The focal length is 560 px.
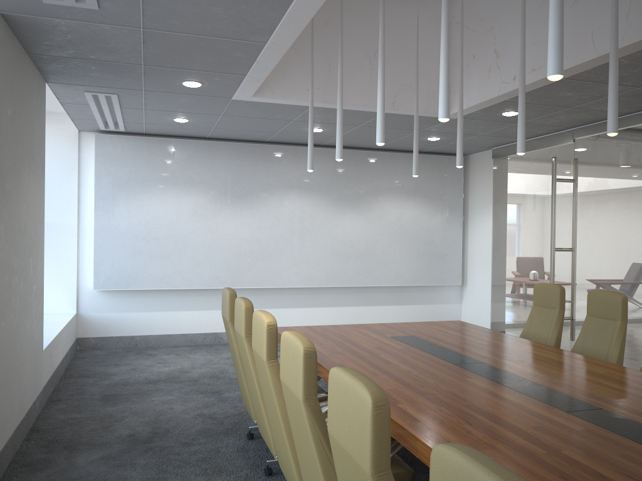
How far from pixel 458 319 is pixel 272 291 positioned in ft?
12.5

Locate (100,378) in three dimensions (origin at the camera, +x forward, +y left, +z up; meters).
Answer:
(7.19, 2.85, -1.79)

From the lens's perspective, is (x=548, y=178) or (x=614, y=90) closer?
(x=614, y=90)

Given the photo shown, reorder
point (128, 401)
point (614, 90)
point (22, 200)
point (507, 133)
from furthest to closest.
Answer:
1. point (507, 133)
2. point (128, 401)
3. point (22, 200)
4. point (614, 90)

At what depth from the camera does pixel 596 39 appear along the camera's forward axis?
4875mm

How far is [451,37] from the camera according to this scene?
23.7 feet

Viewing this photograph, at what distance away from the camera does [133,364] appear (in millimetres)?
7998

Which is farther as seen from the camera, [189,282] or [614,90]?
[189,282]

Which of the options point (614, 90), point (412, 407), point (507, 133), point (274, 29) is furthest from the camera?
point (507, 133)

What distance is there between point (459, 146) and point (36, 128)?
427 cm

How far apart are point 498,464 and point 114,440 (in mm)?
4665

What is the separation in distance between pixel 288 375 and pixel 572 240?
6.63m

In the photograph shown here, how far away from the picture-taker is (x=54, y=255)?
8.73 m

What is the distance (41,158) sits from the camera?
19.0ft

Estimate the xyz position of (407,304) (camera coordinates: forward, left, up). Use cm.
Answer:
(1062, -165, -123)

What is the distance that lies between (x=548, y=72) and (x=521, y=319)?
23.9 ft

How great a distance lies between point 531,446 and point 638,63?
4.01 meters

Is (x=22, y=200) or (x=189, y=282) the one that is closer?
(x=22, y=200)

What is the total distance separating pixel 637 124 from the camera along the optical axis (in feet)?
23.0

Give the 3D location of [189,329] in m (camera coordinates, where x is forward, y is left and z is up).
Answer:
(9.40, 2.23, -1.51)

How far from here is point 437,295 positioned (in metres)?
10.8

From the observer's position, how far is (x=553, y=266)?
820 cm

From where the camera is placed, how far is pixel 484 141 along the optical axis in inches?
367
